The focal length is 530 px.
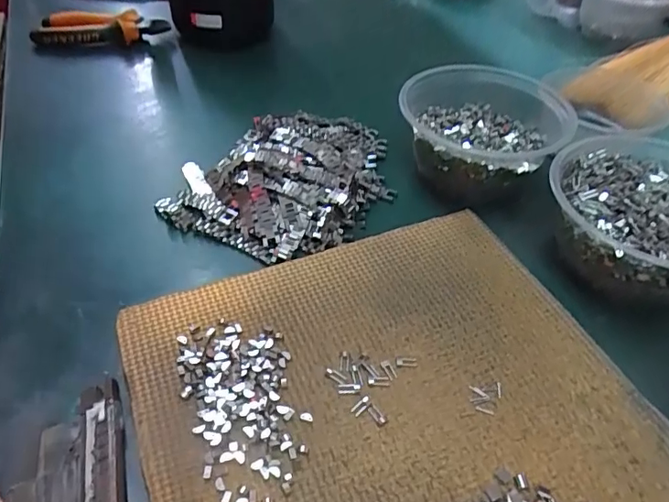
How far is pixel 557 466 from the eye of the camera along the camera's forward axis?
0.884 feet

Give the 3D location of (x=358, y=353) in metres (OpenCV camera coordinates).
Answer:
(0.014, 0.060, 0.309)

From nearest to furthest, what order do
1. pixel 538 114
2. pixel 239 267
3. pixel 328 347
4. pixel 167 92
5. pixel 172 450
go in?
1. pixel 172 450
2. pixel 328 347
3. pixel 239 267
4. pixel 538 114
5. pixel 167 92

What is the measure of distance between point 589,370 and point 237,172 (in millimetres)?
276

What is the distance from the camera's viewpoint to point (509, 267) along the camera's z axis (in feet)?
1.203

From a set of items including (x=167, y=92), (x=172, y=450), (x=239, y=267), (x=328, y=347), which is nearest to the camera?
(x=172, y=450)

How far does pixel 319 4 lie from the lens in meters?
0.705

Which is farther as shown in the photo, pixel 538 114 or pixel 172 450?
pixel 538 114

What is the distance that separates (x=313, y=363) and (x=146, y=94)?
0.364 metres

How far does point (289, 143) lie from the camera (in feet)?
1.365

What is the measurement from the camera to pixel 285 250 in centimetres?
37.1

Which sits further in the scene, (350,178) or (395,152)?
(395,152)

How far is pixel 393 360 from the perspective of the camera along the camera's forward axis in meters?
0.308

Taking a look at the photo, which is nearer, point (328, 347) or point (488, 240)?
point (328, 347)

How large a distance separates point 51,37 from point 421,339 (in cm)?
54.0

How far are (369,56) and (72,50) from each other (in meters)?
0.414

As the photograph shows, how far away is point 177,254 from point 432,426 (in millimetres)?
212

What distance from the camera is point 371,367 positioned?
0.302m

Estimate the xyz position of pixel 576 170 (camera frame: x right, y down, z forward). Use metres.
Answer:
(0.169, -0.056, 0.369)

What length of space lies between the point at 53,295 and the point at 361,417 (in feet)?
0.717

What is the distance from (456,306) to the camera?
0.338 m

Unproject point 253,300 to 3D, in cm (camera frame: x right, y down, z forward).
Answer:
(-5.2, 3.2, 33.8)

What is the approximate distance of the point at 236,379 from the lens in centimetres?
29.3
